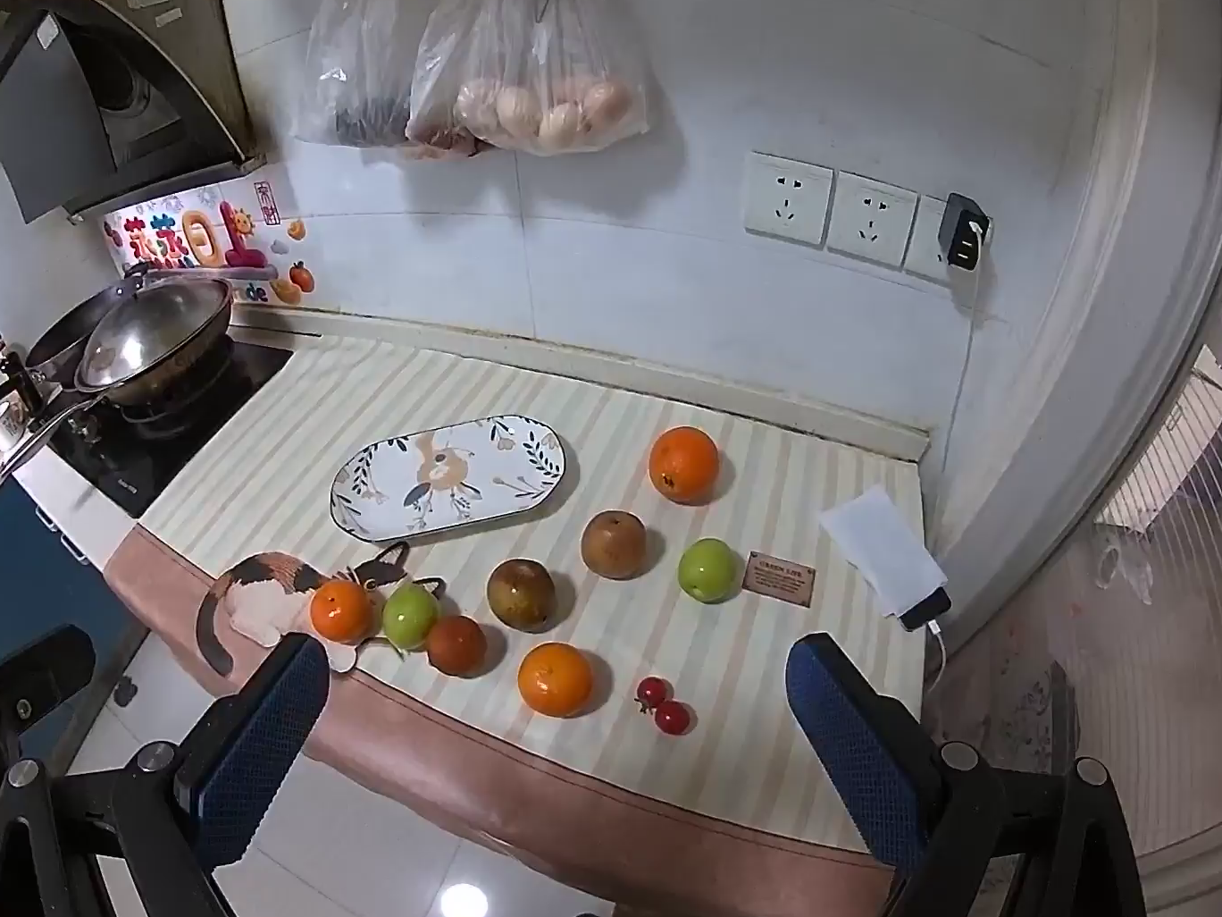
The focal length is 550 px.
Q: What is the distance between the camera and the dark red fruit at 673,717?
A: 16.8 inches
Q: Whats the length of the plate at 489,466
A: 11.0 inches
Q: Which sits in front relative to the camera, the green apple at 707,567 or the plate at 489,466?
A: the green apple
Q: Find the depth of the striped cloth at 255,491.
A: 26.2 inches
